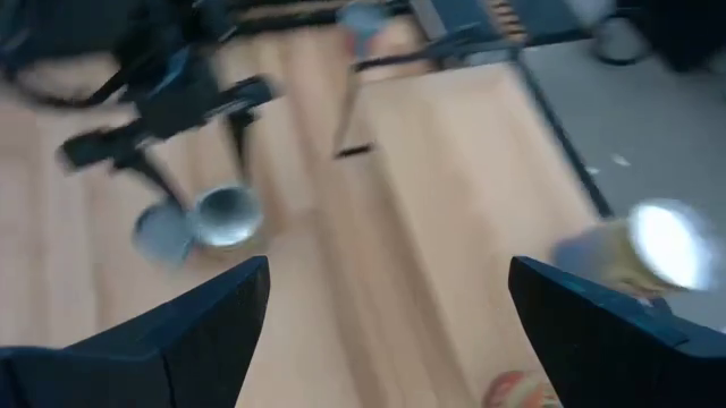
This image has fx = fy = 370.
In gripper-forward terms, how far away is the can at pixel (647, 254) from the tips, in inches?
5.1 inches
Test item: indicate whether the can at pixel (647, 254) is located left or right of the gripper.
right
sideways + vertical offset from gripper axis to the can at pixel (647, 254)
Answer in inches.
right: 7.4 inches, down: 2.5 inches
